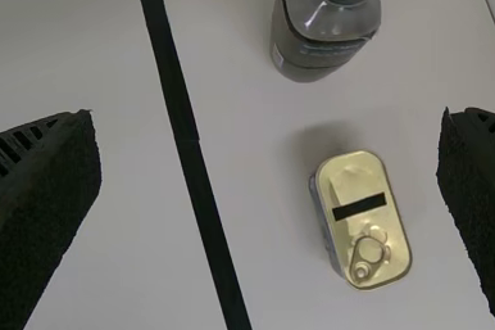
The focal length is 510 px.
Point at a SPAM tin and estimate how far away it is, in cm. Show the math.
Location: (362, 227)
Endpoints: (339, 156), (381, 285)
Apparent span = √((381 - 339)² + (285 - 156)²) = 136 px
Real span ≈ 9.9 cm
Distance = focal length × real span / apparent span = 510 × 9.9 / 136 = 37.1 cm
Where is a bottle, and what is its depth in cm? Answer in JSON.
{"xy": [323, 21], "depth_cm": 32.2}
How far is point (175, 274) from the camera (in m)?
0.390
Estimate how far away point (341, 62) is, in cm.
38.6
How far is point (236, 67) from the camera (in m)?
0.438
